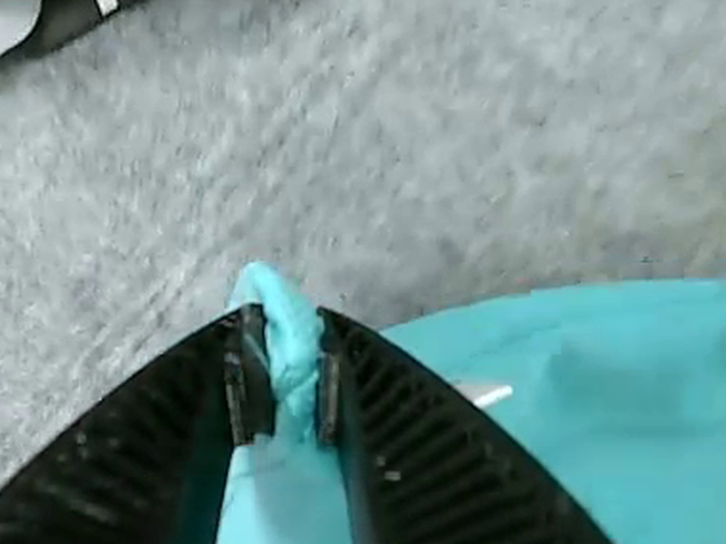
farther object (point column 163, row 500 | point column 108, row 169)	point column 108, row 169
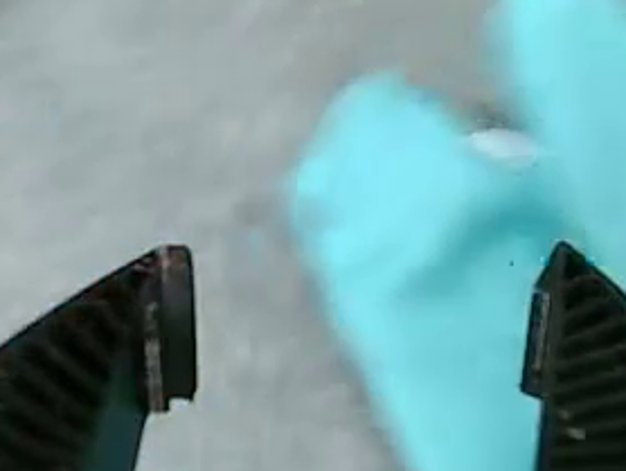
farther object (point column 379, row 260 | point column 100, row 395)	point column 379, row 260
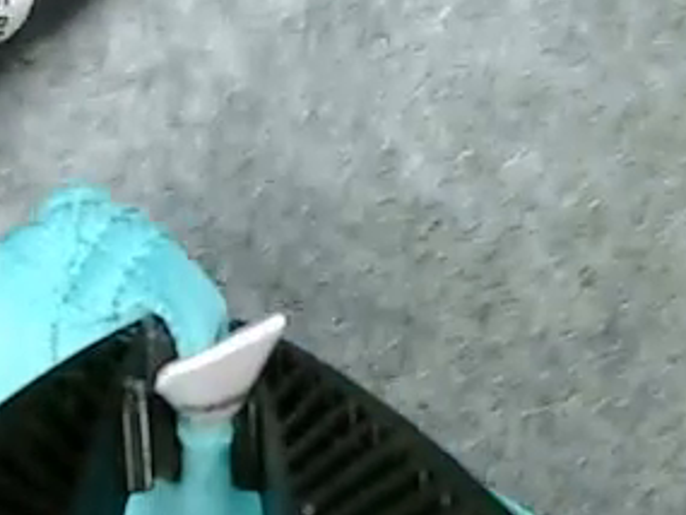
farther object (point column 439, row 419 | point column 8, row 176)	point column 439, row 419
